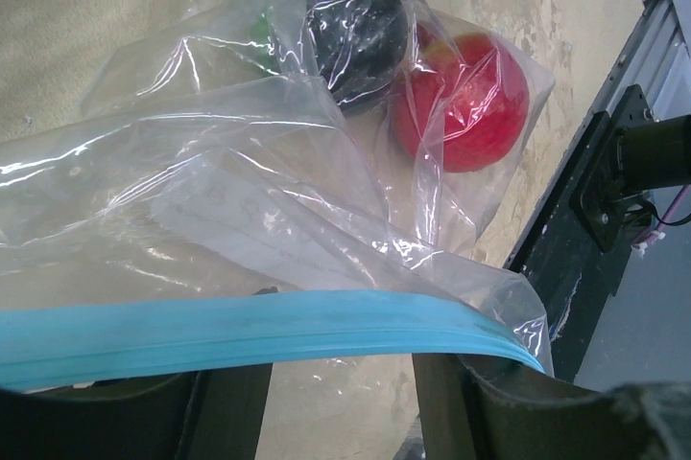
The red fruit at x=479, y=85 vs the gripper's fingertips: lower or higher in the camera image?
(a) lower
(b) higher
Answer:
b
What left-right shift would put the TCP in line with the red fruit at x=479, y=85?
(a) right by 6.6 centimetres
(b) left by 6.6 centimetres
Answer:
a
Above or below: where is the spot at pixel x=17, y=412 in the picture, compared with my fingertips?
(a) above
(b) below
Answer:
b
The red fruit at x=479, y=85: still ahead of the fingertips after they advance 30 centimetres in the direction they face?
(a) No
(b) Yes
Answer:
a
